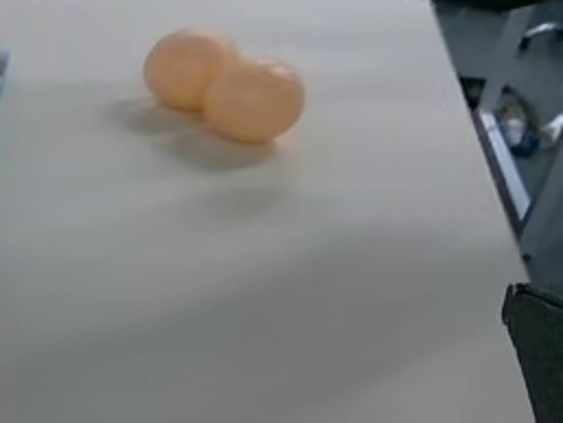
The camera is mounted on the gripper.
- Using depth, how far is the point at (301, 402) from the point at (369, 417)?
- about 2.1 centimeters
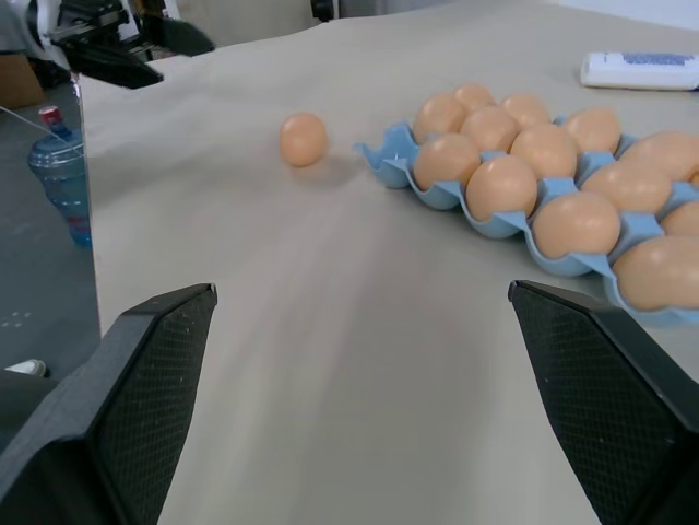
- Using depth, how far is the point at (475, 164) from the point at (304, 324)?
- about 14.9 centimeters
